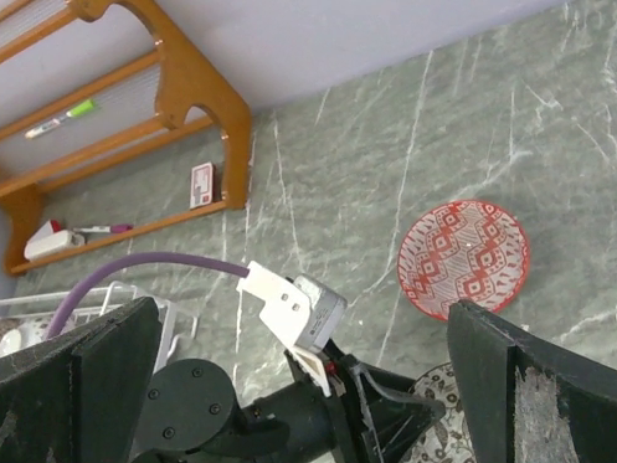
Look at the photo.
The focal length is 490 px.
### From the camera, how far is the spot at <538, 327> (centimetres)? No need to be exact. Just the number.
43

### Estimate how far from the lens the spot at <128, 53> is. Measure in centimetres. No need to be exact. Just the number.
68

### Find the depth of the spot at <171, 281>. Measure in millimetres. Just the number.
689

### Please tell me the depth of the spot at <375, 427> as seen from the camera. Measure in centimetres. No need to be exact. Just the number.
35

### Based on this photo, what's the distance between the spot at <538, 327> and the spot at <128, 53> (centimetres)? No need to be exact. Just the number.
62

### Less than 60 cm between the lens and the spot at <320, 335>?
yes

